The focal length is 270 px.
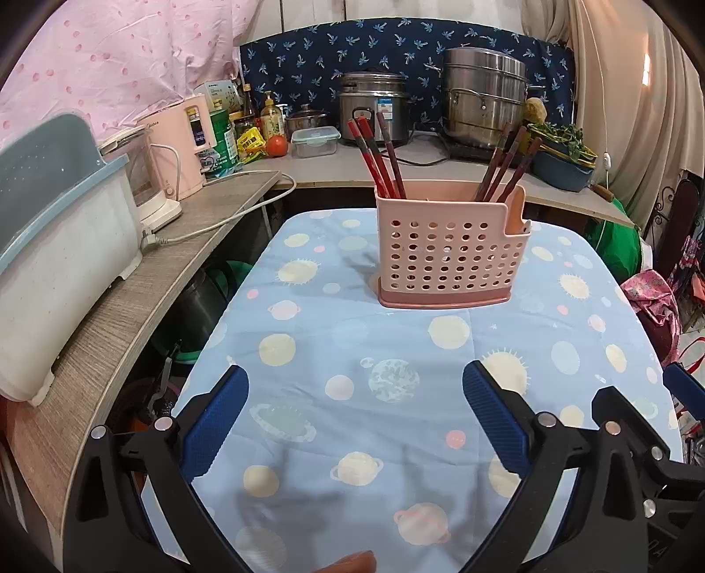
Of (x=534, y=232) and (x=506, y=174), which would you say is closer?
(x=534, y=232)

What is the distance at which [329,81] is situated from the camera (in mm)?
889

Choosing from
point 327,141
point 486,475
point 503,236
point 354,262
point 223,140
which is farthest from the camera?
point 327,141

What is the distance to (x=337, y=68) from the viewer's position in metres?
0.83

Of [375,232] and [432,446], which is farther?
[375,232]

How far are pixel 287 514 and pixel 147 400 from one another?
1.602ft

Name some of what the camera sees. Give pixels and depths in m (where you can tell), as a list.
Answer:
- rice cooker [375,105]: 0.696 m
- pink kettle [176,146]
- counter [334,169]: 0.649 m
- pink perforated holder [449,251]: 0.279 m
- clear food box [315,141]
- shelf [131,282]: 0.314 m

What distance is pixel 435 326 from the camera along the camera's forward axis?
0.31 meters

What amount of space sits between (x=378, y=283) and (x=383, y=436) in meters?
0.21

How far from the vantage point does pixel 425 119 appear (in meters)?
0.97

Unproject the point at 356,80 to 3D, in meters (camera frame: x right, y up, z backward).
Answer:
(0.011, 0.639, -0.666)

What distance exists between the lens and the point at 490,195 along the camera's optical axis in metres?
0.27

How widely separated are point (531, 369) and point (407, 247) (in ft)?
0.66

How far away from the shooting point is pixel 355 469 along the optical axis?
0.20 m

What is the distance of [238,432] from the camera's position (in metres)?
0.23

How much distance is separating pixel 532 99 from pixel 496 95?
262mm

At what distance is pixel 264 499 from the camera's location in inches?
6.92

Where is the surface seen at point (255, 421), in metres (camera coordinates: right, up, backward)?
(-0.098, -0.136, -0.235)
